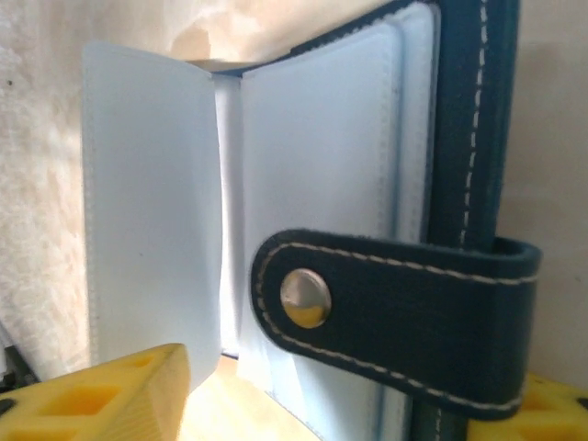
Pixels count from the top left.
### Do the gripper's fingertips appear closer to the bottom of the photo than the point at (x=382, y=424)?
no

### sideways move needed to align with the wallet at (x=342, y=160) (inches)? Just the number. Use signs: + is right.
0.4

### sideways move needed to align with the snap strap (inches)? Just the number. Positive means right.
0.8

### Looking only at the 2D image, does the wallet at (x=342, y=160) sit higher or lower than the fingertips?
higher

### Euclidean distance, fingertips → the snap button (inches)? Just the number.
1.4

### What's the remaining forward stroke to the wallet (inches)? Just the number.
0.5

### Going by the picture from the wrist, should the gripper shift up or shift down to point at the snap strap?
up

